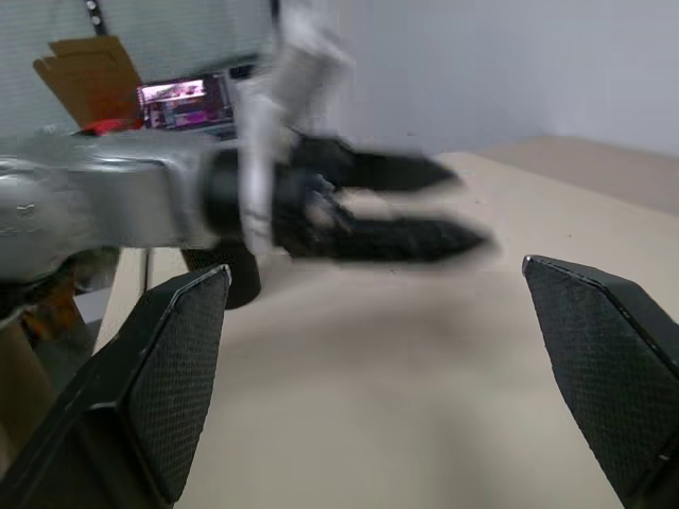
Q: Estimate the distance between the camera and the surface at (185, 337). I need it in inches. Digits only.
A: 2.9
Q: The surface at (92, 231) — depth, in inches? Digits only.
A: 8.7
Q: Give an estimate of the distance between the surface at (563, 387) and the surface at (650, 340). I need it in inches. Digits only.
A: 1.1
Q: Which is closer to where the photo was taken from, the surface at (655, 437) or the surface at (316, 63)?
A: surface at (655, 437)
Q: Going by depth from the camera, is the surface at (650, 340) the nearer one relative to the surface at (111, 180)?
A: Yes
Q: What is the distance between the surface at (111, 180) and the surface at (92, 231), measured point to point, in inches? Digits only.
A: 1.4
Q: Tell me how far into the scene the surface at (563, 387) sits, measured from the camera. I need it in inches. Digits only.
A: 3.4
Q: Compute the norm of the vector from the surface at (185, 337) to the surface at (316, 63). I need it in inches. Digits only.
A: 5.9
